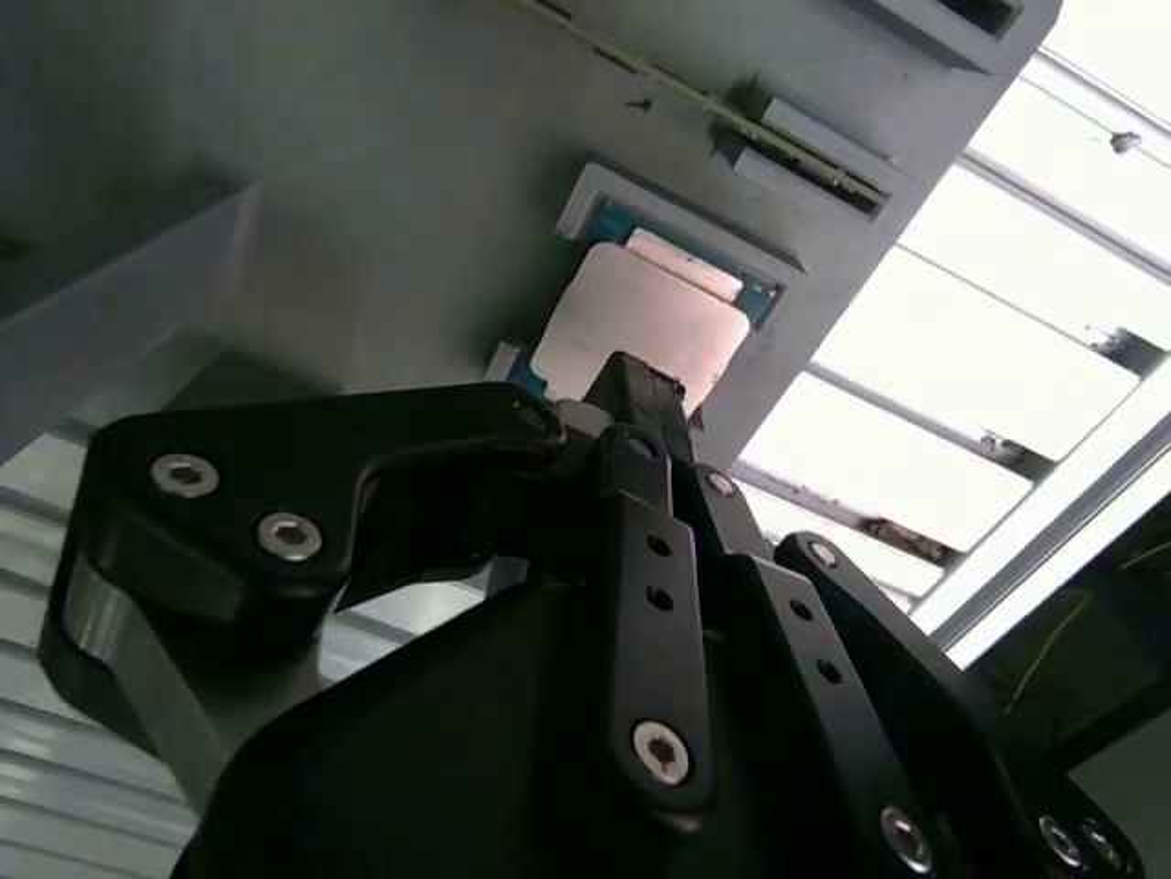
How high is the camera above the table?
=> 17.8 cm.
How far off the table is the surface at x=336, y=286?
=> 0.0 cm.
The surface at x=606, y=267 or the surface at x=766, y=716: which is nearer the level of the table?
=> The surface at x=606, y=267.
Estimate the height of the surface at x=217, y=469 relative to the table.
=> 11.5 cm.
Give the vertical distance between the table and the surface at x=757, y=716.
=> 12.4 cm.
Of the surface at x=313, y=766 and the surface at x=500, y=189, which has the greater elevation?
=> The surface at x=313, y=766.
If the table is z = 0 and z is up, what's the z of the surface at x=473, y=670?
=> 12.8 cm.
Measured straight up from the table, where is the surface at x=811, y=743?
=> 13.2 cm.
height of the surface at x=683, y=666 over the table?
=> 12.6 cm.
